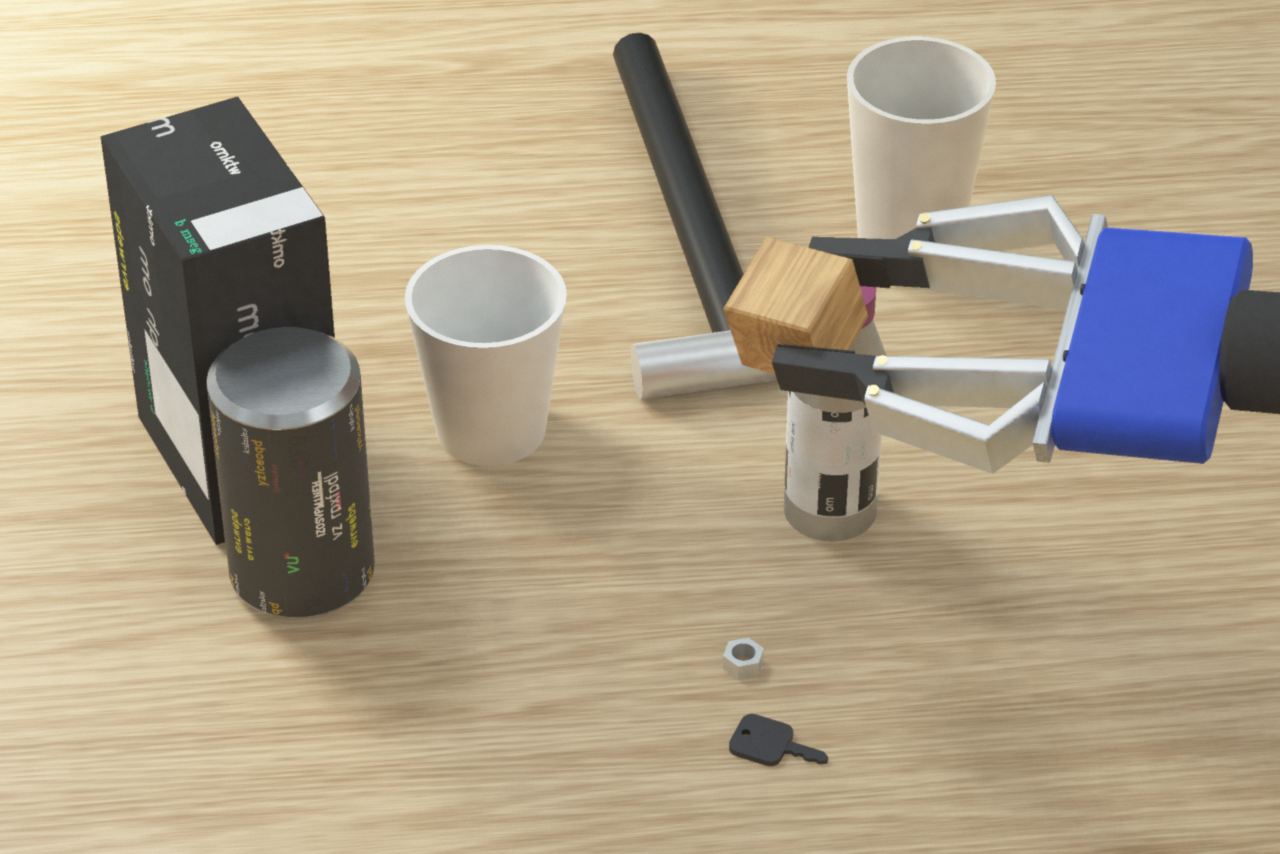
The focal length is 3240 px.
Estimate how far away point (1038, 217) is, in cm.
134.1
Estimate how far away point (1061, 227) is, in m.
1.330
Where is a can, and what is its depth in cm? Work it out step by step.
Location: (292, 471)
Opposite edges: (278, 328), (310, 617)
Apparent span = √((310 - 278)² + (617 - 328)²) = 291 px
True span ≈ 13.3 cm
Distance from the camera = focal length · true span / apparent span = 3240 · 13.3 / 291 = 148.1 cm
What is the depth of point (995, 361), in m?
1.295
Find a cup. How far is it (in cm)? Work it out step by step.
Location: (915, 130)
Opposite edges: (851, 141), (985, 132)
Apparent span = √((985 - 851)² + (141 - 132)²) = 134 px
True span ≈ 6.5 cm
Distance from the camera = focal length · true span / apparent span = 3240 · 6.5 / 134 = 157.2 cm
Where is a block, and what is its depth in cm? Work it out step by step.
Location: (794, 303)
Opposite edges: (727, 319), (856, 277)
Apparent span = √((856 - 727)² + (319 - 277)²) = 136 px
True span ≈ 5.6 cm
Distance from the camera = focal length · true span / apparent span = 3240 · 5.6 / 136 = 133.4 cm
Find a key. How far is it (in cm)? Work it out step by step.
Location: (769, 742)
Opposite edges: (735, 732), (827, 760)
Apparent span = √((827 - 735)² + (760 - 732)²) = 96 px
True span ≈ 4.3 cm
Distance from the camera = focal length · true span / apparent span = 3240 · 4.3 / 96 = 145.1 cm
